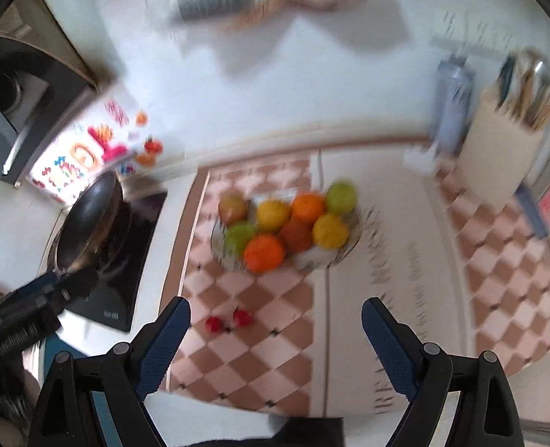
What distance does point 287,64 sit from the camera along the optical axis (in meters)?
0.383

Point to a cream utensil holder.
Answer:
(504, 156)

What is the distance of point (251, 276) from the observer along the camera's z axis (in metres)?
0.408

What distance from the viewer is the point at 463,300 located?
274 millimetres

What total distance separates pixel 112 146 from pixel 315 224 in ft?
2.037

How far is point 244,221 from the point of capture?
42.4cm

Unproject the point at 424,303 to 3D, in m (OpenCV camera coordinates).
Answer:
(0.236, 0.122, 0.297)

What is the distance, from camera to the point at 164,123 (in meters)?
0.503

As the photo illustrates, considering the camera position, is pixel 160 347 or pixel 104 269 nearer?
pixel 160 347

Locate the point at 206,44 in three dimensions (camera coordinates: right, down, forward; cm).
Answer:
(-13.1, -34.6, 33.9)

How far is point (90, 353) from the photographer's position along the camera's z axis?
1.329 feet

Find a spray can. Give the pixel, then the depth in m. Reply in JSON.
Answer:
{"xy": [452, 103], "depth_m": 0.315}

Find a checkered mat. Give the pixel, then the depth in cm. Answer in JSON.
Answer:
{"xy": [238, 372], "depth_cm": 32.0}

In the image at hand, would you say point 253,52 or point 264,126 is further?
point 264,126

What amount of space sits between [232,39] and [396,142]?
16.64 inches

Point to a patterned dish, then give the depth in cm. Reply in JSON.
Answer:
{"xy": [347, 249], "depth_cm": 35.9}

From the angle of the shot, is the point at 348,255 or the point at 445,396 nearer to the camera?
the point at 445,396

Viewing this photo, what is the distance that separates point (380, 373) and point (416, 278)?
0.527ft

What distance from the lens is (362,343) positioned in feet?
0.974

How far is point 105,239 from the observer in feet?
1.395

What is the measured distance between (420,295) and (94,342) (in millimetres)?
747
